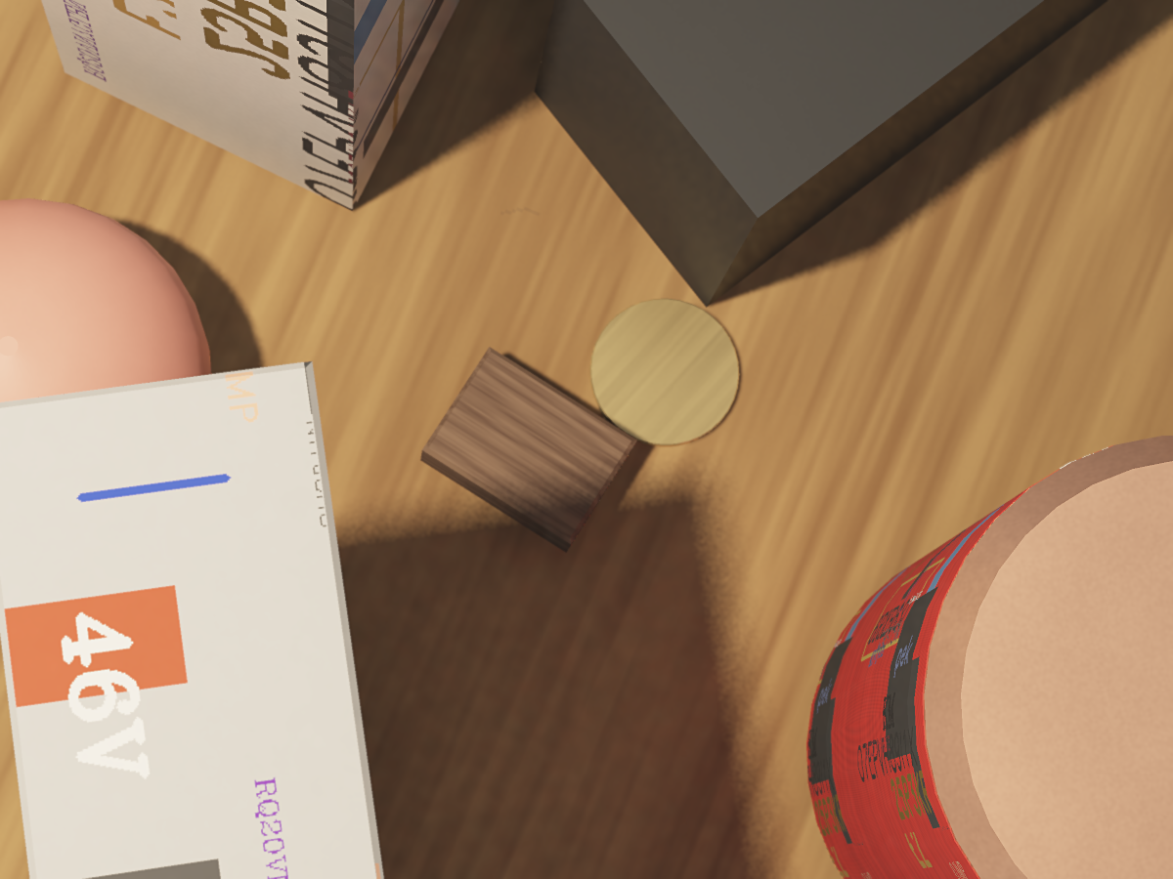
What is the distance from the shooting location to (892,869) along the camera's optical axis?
0.442 m

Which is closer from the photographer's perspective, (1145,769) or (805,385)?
(1145,769)

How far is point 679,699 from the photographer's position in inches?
19.49

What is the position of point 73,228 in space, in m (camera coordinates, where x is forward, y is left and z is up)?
(0.453, 0.077, 0.032)

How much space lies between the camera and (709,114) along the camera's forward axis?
44.5 cm

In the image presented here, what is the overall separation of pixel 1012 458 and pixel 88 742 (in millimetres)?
224

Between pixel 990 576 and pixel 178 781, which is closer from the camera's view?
pixel 178 781

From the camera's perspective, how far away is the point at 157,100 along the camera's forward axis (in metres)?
0.491

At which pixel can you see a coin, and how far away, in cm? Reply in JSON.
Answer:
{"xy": [664, 372], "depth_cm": 50.2}

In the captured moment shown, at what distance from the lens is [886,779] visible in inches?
16.61

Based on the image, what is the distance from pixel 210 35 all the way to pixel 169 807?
153mm

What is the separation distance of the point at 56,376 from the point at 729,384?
0.119 m

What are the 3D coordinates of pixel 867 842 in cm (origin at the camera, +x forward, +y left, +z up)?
(45.0, -4.2, -6.0)

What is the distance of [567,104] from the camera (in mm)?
496

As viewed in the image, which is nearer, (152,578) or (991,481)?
(152,578)

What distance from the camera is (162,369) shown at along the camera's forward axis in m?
0.450

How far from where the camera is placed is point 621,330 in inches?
19.77

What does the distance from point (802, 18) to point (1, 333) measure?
12.7 centimetres
